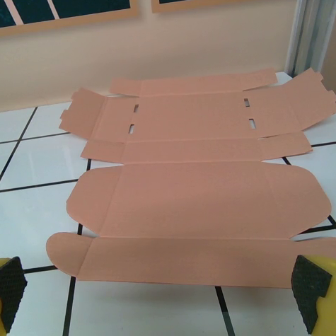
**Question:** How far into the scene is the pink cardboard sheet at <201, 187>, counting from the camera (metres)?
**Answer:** 0.256

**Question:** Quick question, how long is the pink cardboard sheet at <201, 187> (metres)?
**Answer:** 0.222

